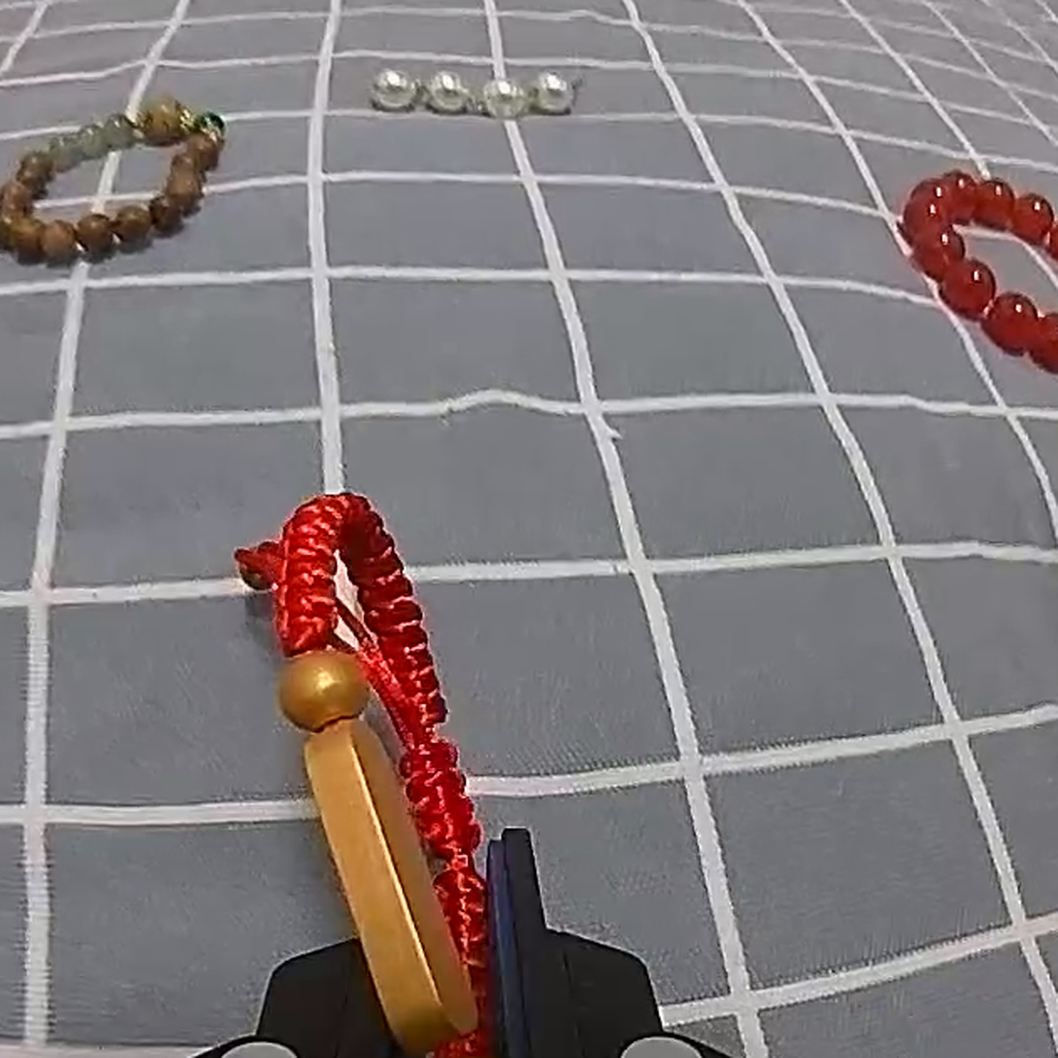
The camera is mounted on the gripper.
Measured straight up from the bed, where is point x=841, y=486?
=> Its height is 0.0 cm.
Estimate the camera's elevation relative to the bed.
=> The camera is at 13.8 cm.
